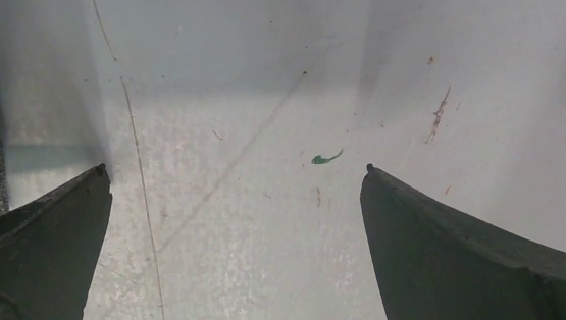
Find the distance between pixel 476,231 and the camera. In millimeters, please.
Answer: Looks like 97 millimeters.
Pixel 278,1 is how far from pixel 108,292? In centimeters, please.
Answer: About 13.5 centimeters.
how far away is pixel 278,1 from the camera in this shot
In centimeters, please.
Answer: It's about 13.3 centimeters away.
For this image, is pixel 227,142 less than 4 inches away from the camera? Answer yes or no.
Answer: No
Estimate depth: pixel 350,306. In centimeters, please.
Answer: 22.8 centimeters or so.
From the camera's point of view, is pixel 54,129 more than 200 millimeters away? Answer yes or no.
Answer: No
